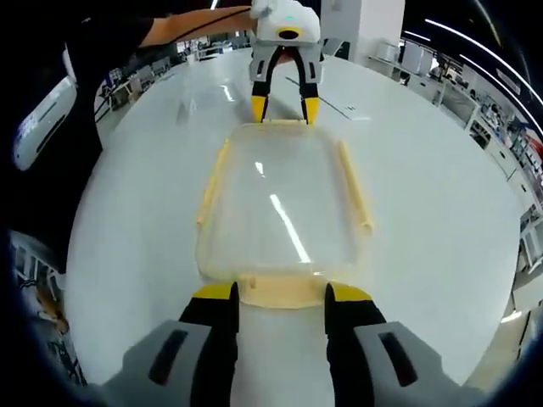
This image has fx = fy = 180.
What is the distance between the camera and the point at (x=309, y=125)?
About 24.3 cm from the camera.
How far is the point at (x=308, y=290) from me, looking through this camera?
The depth is 12.2 cm.
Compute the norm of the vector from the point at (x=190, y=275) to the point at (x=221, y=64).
~100.9 cm
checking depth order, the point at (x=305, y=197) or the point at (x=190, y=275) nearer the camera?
The point at (x=190, y=275) is nearer.
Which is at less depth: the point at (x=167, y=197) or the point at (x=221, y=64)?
Pretty sure it's the point at (x=167, y=197).
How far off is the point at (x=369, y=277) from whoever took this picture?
Close to 12.9 cm.
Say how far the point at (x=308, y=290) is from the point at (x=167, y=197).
18.0 cm
